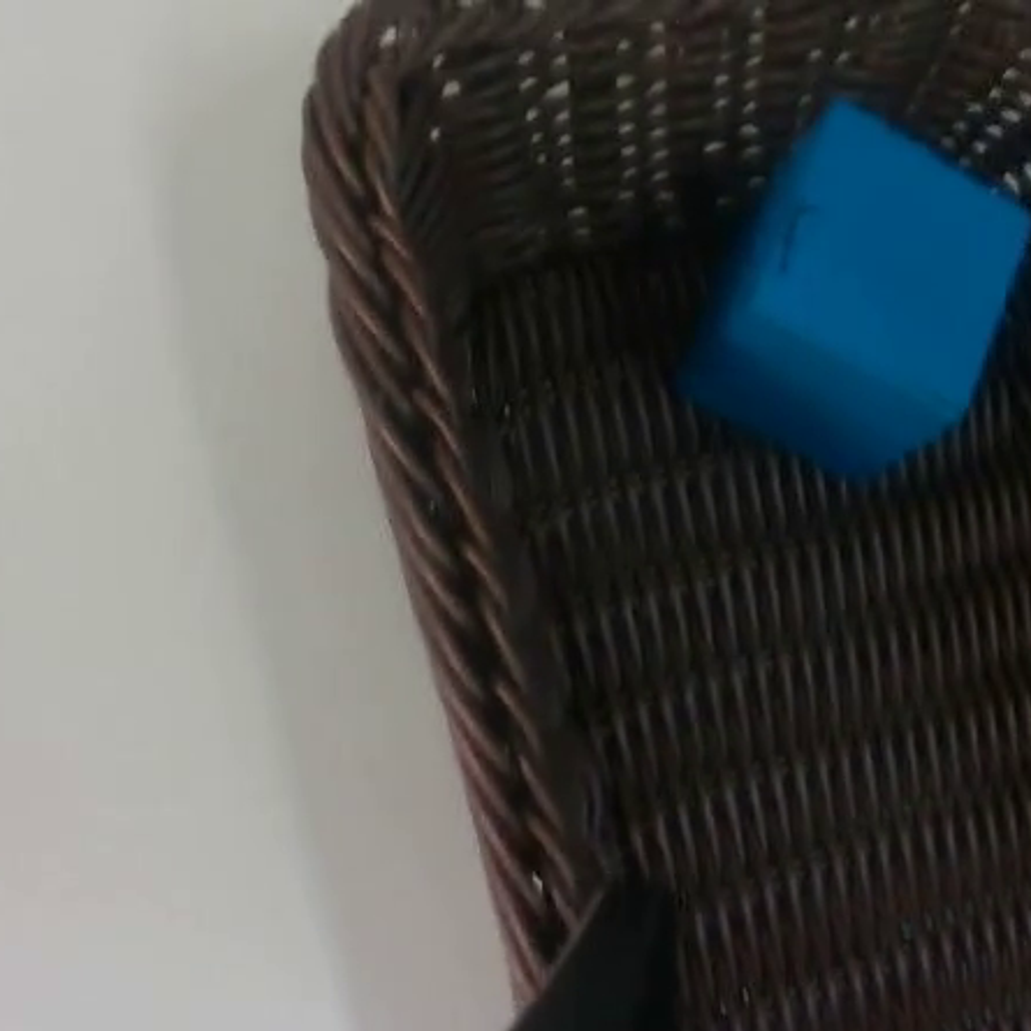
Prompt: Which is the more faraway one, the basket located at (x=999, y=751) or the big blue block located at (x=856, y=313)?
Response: basket

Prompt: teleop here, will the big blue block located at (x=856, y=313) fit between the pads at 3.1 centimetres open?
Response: no

